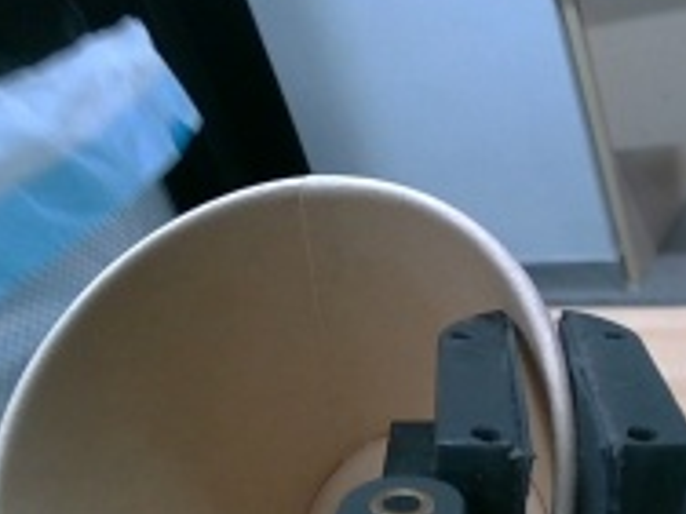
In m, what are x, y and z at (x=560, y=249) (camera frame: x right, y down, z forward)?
(0.510, -0.018, 1.809)

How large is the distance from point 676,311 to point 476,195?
135.0 cm

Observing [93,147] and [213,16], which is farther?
[213,16]

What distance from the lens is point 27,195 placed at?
0.906 feet

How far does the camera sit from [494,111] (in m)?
1.718

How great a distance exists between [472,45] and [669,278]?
67.4 cm

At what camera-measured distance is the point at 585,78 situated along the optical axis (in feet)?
5.170

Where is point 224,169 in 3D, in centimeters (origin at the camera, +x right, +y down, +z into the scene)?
(-24.4, -18.4, 178.5)

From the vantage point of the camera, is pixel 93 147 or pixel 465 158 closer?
pixel 93 147

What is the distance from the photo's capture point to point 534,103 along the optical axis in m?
1.656

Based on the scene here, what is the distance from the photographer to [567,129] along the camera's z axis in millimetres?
1642

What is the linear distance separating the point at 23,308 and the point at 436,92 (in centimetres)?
154.0

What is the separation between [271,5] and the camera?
1908mm

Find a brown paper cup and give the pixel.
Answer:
(242,439)

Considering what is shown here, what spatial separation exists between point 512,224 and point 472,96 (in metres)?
0.314

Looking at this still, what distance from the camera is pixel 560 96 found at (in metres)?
1.615

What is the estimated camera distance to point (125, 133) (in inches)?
12.36
